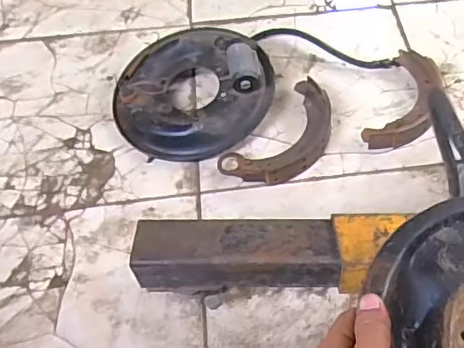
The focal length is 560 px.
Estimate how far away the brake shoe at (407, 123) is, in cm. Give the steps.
Edges: (417, 52), (372, 149)
Physical size across the line of sight ~ 18.3 cm
Size in the image = sqrt((417 - 372)**2 + (149 - 52)**2) = 107 px
Distance from the camera = focal length * physical size / size in the image = 560 * 18.3 / 107 = 95.8 cm
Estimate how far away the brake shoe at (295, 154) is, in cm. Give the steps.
Edges: (224, 175), (318, 84)
Physical size across the line of sight ~ 21.5 cm
Size in the image = sqrt((318 - 224)**2 + (175 - 84)**2) = 131 px
Distance from the camera = focal length * physical size / size in the image = 560 * 21.5 / 131 = 91.9 cm
